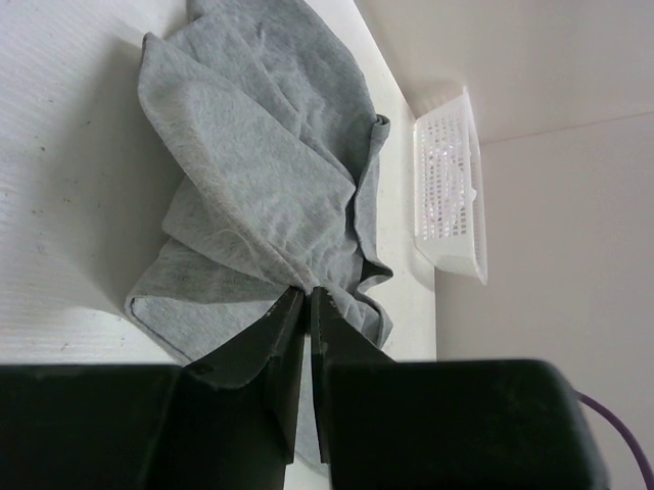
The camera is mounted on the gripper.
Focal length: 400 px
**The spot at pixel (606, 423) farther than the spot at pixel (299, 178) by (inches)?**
Roughly 13.8 inches farther from the camera.

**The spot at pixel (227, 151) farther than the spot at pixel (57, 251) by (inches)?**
Roughly 3.4 inches farther from the camera.

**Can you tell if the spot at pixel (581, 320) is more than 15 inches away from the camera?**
yep

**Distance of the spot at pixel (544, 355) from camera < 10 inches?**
nope

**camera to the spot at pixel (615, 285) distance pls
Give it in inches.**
29.4 inches.

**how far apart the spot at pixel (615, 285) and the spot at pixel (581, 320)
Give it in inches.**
They're about 3.5 inches apart.

